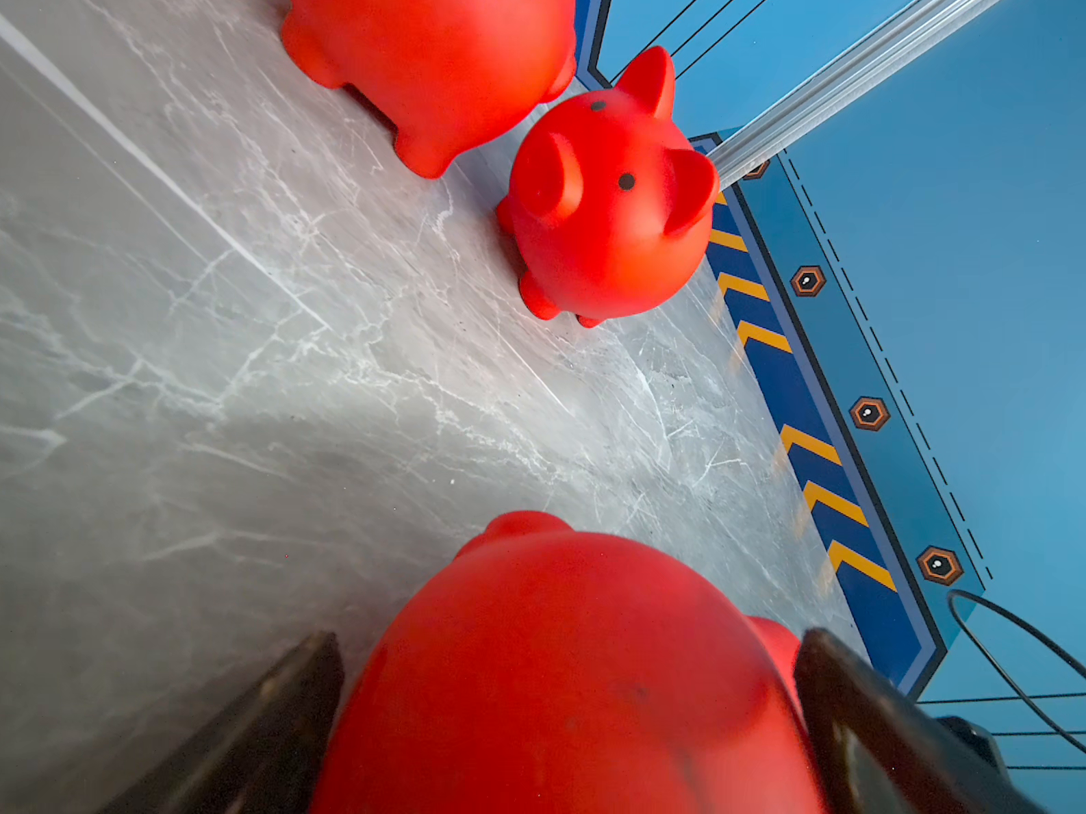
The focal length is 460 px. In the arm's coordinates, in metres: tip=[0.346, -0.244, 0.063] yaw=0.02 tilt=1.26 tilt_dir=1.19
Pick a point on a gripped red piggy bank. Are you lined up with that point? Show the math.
Gripped red piggy bank: pixel (455, 59)
Spot straight below the gripper: (571, 656)
Gap right in the picture ≈ -0.051 m
Gap up in the picture ≈ 0.180 m
Picture right, in the arm's axes = (cos(yaw), sin(yaw)) = (cos(0.02), sin(0.02)) = (1.000, 0.020)
Picture up, in the arm's axes = (-sin(yaw), cos(yaw)) = (-0.020, 1.000)
Move = gap right × picture right + gap up × picture up = -0.051 × (1.000, 0.020) + 0.180 × (-0.020, 1.000) = (-0.055, 0.179) m
Target = tip + move = (0.346, -0.244) + (-0.055, 0.179) = (0.291, -0.065) m
Distance to move = √((-0.055)² + 0.179²) = 0.187 m
Lined up (within 0.02 m)? 0.187 ≥ 0.02, so no
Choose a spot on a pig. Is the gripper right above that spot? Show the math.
Pig: pixel (606, 210)
Spot straight below the gripper: (571, 656)
Gap right in the picture ≈ 0.020 m
Gap up in the picture ≈ 0.161 m
Picture right, in the arm's axes = (cos(yaw), sin(yaw)) = (cos(0.02), sin(0.02)) = (1.000, 0.020)
Picture up, in the arm's axes = (-sin(yaw), cos(yaw)) = (-0.020, 1.000)
Move = gap right × picture right + gap up × picture up = 0.020 × (1.000, 0.020) + 0.161 × (-0.020, 1.000) = (0.017, 0.161) m
Target = tip + move = (0.346, -0.244) + (0.017, 0.161) = (0.363, -0.083) m
Distance to move = √(0.017² + 0.161²) = 0.162 m
Lined up (within 0.02 m)? 0.162 ≥ 0.02, so no
